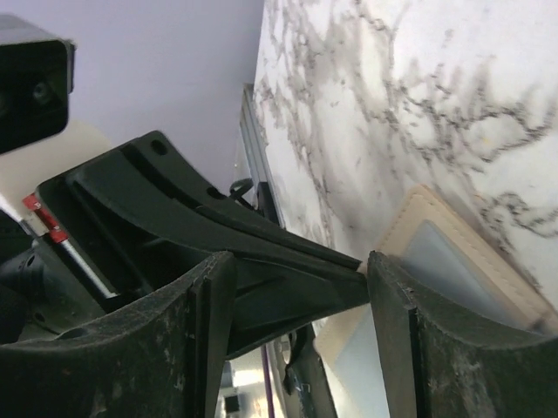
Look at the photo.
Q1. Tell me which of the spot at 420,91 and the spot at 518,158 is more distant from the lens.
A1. the spot at 420,91

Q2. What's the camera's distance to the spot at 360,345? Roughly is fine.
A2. 6 inches

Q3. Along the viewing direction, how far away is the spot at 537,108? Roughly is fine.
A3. 4 inches

